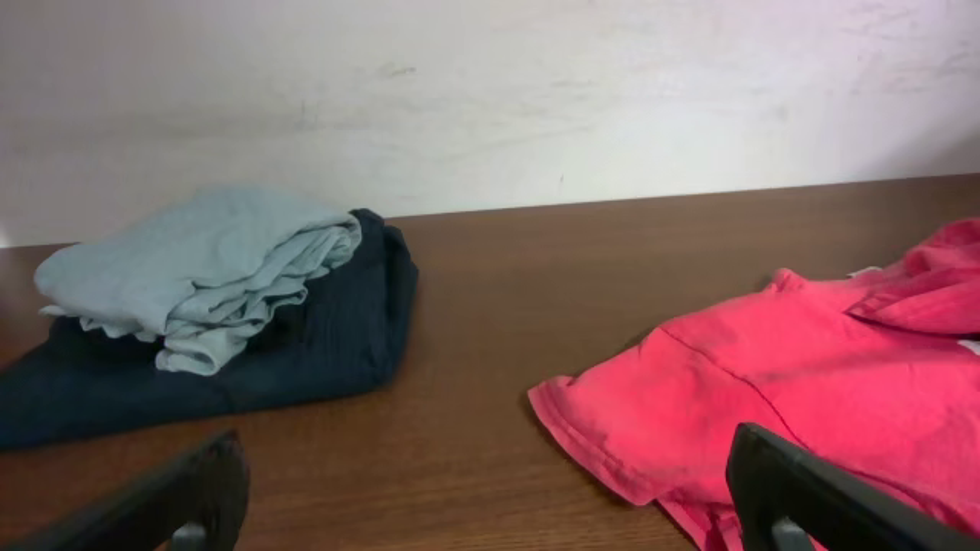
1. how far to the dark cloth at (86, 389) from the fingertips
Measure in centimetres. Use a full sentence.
Distance from the claw tips to the dark cloth is estimated at 33.7 cm.
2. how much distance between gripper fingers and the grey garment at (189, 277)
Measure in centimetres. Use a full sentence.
Measured from the fingertips, the grey garment is 30.3 cm away.
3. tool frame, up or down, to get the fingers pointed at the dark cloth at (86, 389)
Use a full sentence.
In the gripper frame, the vertical direction toward the dark cloth at (86, 389) is down.
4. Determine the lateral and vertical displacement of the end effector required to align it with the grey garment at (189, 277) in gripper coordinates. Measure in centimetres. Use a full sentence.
To center the grey garment at (189, 277) on the tool axis, the gripper moves 19.8 cm left and 7.1 cm down.
